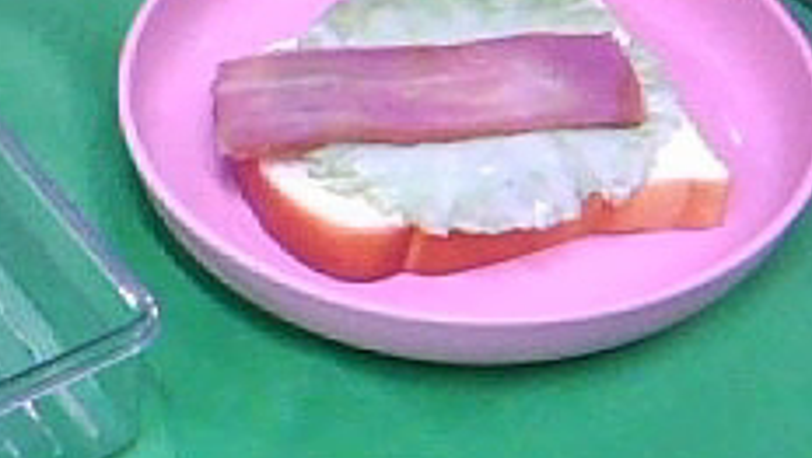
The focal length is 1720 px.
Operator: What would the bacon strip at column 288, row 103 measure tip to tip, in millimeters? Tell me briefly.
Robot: The length of the bacon strip at column 288, row 103 is about 125 mm.
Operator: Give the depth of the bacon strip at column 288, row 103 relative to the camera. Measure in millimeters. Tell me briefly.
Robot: The camera sees the bacon strip at column 288, row 103 at a depth of 507 mm.
